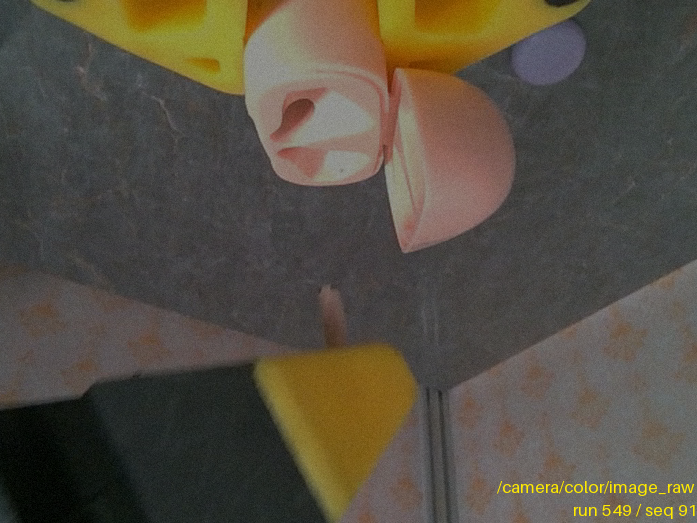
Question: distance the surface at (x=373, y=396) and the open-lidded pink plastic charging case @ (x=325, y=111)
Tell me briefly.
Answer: 6.6 cm or so.

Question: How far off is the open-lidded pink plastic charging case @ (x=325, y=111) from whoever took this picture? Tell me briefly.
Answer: Roughly 7.9 cm from the viewpoint.

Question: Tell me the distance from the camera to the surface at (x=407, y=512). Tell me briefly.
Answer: It's about 80.8 cm away.

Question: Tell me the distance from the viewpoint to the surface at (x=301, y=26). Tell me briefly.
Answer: Its depth is about 6.6 cm.

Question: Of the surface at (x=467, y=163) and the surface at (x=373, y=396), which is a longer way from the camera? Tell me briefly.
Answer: The surface at (x=373, y=396) sits farther back.

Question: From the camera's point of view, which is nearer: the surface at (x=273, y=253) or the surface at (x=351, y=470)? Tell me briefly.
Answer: That's the surface at (x=351, y=470).

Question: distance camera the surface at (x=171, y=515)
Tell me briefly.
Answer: Looks like 9.9 cm.

